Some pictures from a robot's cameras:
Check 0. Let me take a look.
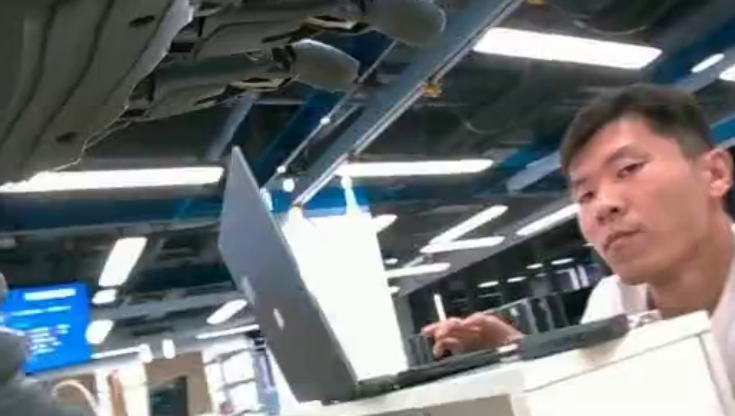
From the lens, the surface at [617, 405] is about 37.5 centimeters away.
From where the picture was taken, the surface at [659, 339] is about 39.9 centimeters away.
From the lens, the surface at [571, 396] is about 36.4 centimeters away.
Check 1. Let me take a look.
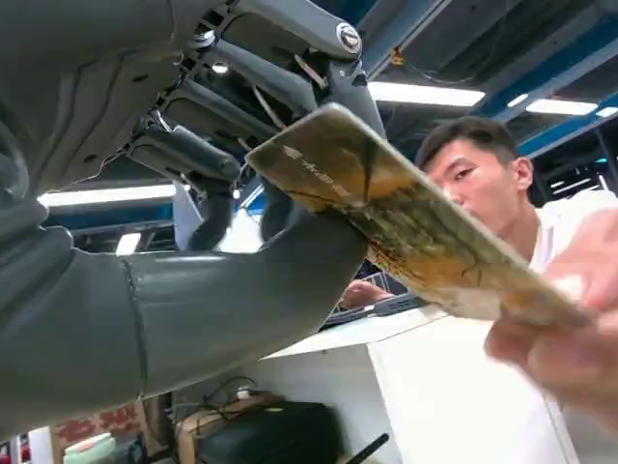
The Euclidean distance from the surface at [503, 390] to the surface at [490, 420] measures 3.1 centimeters.
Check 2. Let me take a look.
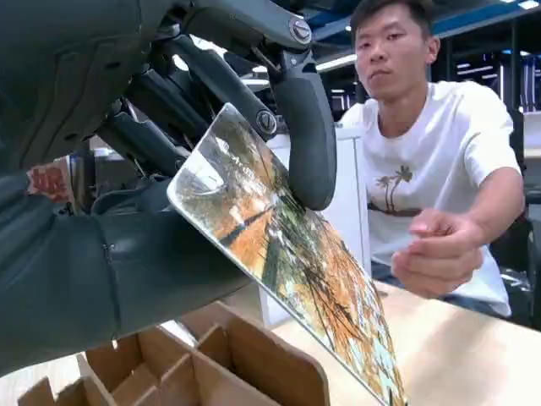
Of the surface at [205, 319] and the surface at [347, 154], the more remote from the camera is the surface at [347, 154].
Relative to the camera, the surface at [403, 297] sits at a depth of 51.7 centimeters.
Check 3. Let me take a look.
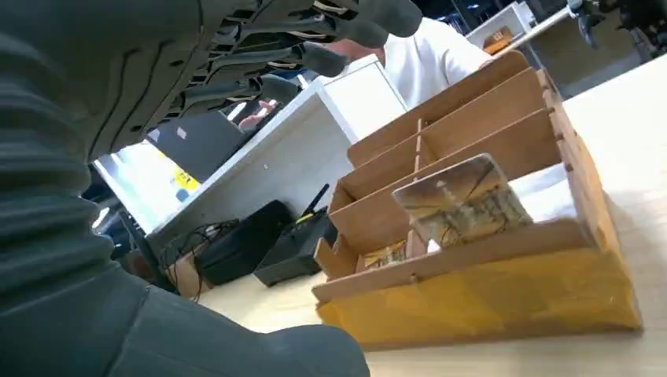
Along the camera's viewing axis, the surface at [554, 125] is 19.9 centimeters out.
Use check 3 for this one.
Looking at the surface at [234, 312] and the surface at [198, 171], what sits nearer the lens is the surface at [234, 312].
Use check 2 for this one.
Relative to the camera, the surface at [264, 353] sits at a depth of 20.8 centimeters.
